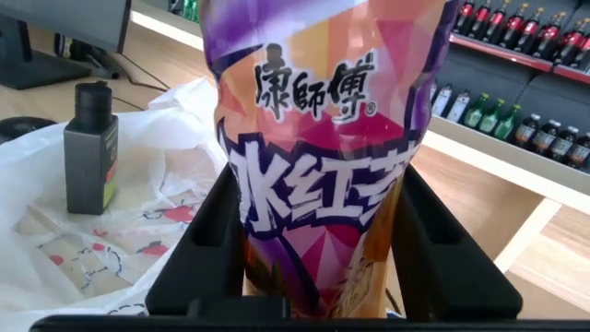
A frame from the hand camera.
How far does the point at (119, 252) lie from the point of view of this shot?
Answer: 0.296 m
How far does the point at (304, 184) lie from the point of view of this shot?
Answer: 0.072 m
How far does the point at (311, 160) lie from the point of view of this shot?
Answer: 0.069 m
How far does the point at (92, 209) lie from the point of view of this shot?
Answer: 0.327 m
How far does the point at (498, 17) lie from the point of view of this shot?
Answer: 1.443 m
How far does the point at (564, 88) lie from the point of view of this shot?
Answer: 1.500 m
